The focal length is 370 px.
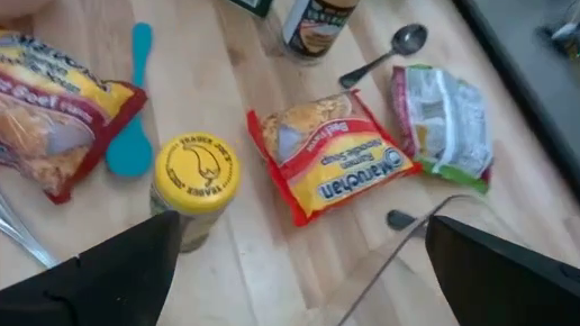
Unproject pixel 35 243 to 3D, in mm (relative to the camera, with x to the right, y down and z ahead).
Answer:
(-180, 57, 248)

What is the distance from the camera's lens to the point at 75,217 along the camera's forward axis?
0.872ft

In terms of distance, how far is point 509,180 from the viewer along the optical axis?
45.6cm

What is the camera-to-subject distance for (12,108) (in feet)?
0.760

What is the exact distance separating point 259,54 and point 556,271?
371 mm

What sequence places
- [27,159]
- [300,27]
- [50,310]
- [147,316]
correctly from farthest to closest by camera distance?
[300,27], [27,159], [147,316], [50,310]

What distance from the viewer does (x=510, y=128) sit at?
504mm

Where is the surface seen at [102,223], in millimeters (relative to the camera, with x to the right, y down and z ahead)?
(-143, 46, 271)

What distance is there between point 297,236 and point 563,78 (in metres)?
2.765

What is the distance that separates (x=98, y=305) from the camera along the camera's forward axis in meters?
0.064

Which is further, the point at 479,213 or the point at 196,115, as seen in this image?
the point at 479,213

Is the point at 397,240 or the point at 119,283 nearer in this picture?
the point at 119,283

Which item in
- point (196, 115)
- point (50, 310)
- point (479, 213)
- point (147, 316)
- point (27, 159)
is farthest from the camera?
point (479, 213)

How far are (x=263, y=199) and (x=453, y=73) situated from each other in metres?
0.348

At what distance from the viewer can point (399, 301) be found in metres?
0.331

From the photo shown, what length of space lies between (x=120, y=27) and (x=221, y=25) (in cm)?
10.6

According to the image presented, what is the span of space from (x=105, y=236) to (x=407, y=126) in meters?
0.306

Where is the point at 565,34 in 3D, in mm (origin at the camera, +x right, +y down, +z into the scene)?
(1887, -881, 2592)

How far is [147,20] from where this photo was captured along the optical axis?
372 millimetres

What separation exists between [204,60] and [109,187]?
0.164m

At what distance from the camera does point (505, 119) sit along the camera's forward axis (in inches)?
20.03

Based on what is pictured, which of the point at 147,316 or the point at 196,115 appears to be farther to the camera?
the point at 196,115

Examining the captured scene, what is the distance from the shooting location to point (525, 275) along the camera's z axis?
0.072m
